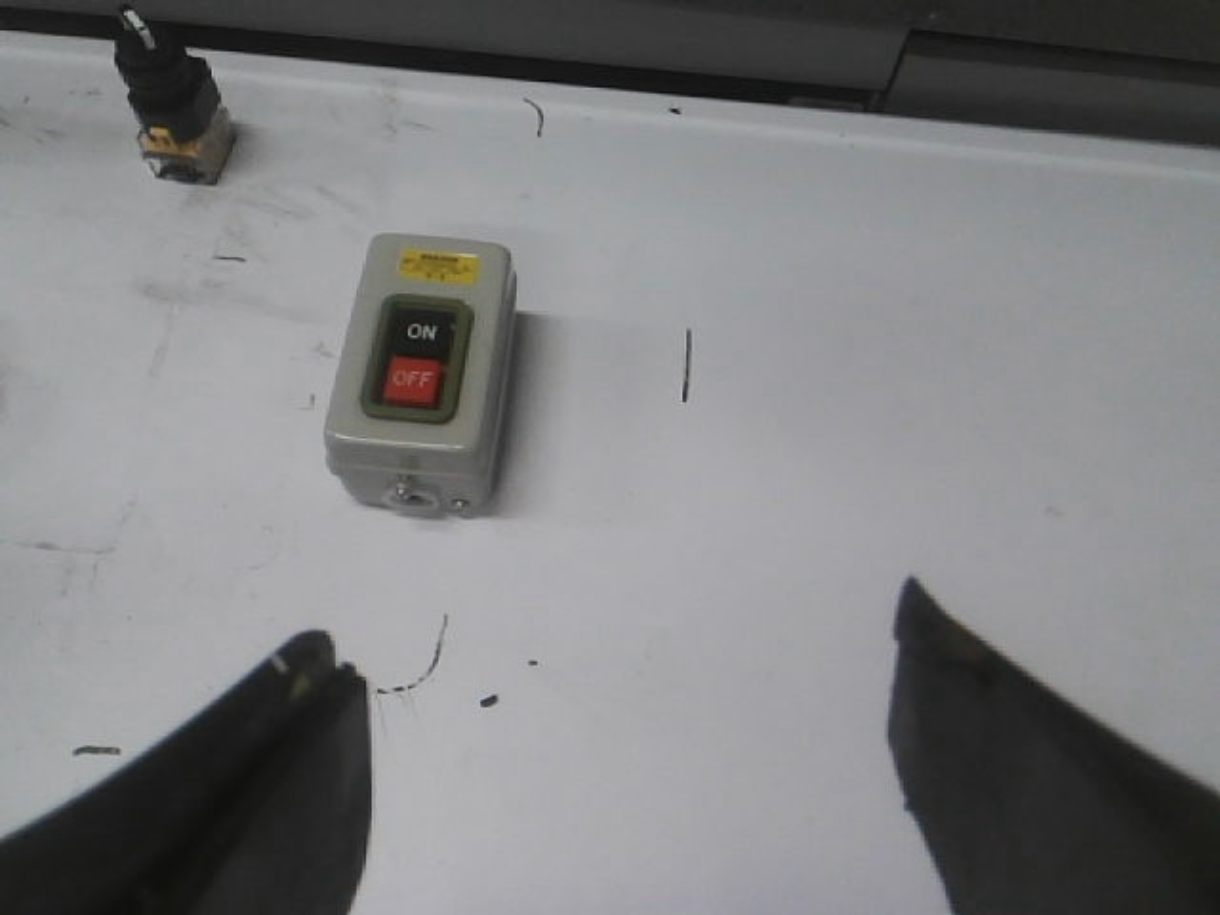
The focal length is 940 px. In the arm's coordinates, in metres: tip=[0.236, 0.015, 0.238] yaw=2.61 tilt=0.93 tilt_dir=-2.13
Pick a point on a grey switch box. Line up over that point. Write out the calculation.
Grey switch box: pixel (416, 399)
Where the gripper would land: (611, 904)
Gap right in the image ≈ -0.065 m
Gap up in the image ≈ 0.151 m
Image right, in the arm's axes = (cos(yaw), sin(yaw)) = (cos(2.61), sin(2.61)) = (-0.862, 0.507)
Image up, in the arm's axes = (-sin(yaw), cos(yaw)) = (-0.507, -0.862)
Move = gap right · image right + gap up · image up = -0.065 · (-0.862, 0.507) + 0.151 · (-0.507, -0.862) = (-0.021, -0.163) m
Goal = tip + move = (0.236, 0.015) + (-0.021, -0.163) = (0.215, -0.148) m
Distance to move = √((-0.021)² + (-0.163)²) = 0.164 m
Already lined up (within 0.02 m)? 0.164 ≥ 0.02, so no
